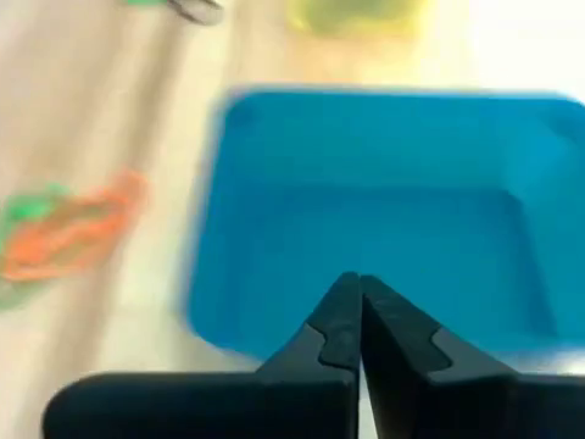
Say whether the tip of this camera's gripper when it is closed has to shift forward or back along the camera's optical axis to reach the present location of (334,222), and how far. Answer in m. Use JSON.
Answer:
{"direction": "forward", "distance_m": 0.128}

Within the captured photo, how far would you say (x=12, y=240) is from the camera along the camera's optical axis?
23.7 cm

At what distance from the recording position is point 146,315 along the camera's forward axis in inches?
8.39

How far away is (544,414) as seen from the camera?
3.4cm

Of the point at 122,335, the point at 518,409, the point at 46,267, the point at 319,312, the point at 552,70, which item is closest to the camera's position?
the point at 518,409

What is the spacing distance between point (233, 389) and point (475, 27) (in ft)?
1.240

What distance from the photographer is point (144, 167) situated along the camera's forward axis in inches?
10.38

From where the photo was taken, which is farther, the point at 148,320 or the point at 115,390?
the point at 148,320

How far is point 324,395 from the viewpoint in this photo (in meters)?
0.035

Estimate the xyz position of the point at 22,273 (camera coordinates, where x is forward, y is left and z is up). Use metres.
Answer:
(0.227, 0.147, -0.030)

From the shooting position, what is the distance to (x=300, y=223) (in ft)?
0.775

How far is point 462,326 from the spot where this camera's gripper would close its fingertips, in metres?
0.121

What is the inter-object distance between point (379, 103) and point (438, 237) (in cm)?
8.4

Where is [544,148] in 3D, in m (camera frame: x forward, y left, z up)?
(0.211, -0.142, 0.040)

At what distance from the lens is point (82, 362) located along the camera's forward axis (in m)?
0.202

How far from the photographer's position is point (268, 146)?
24.0 cm

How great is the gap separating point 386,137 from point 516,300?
0.382 feet

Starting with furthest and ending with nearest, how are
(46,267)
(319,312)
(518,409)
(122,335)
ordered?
(46,267), (122,335), (319,312), (518,409)

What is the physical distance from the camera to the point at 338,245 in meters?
0.227

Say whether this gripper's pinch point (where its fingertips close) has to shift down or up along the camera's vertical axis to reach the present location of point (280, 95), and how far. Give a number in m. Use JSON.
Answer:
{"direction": "up", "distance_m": 0.086}

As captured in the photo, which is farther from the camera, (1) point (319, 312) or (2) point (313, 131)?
(2) point (313, 131)

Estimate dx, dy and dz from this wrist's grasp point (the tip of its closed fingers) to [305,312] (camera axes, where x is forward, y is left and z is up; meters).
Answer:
(0.101, 0.012, -0.030)

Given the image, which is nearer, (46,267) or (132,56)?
(46,267)

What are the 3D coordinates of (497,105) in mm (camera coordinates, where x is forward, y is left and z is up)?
(207, -112, 62)

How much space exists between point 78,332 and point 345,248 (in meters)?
0.147

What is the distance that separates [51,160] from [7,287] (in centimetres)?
8.8

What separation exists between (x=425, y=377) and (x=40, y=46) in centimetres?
38.7
